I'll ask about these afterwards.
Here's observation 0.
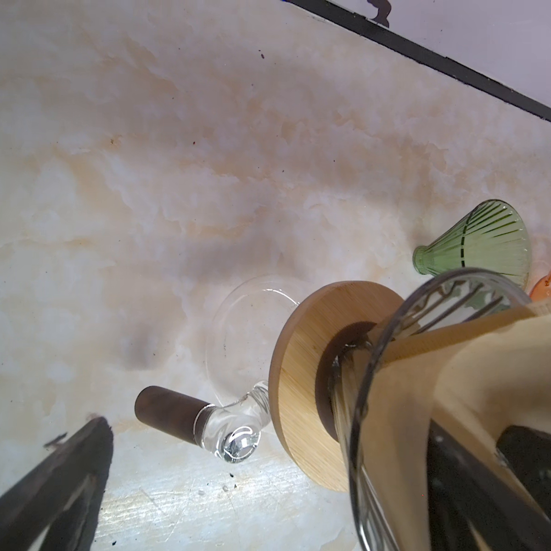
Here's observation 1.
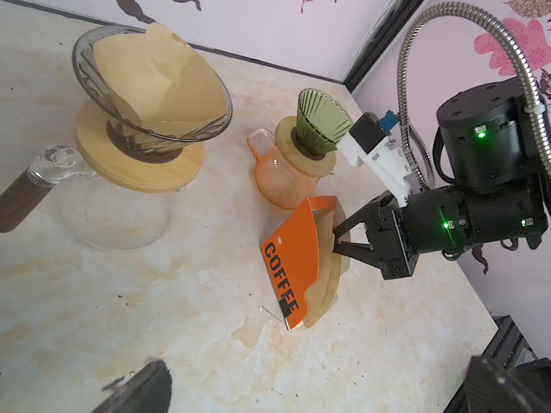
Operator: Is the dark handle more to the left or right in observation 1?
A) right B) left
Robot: B) left
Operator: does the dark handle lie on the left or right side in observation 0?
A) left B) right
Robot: A) left
